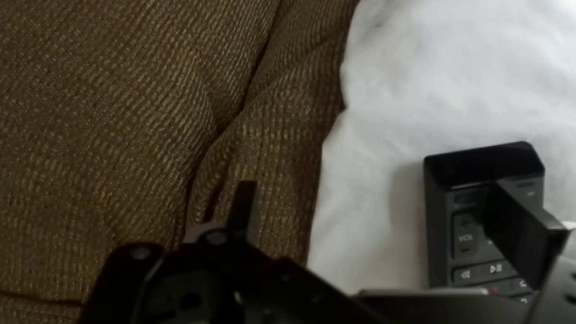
**Question:** Report the depth value at the remote @ [468, 237].
**Answer:** about 16.4 cm

**Question:** I want to know how far the surface at [467, 231] is from the camera.
**Answer:** about 16.3 cm

**Question:** What's the depth to the surface at [527, 263]?
**Answer:** about 13.3 cm

**Question:** How far does the surface at [348, 96] lie from the point of view of this shot?
**Answer:** about 18.6 cm

**Question:** Along the viewing direction, how far away is the surface at [75, 179]?
**Answer:** about 21.5 cm

**Question:** what depth is the surface at [18, 218] at
**Answer:** about 21.8 cm

**Question:** Find the distance between the surface at [101, 11] and the camera.
**Answer:** about 24.0 cm

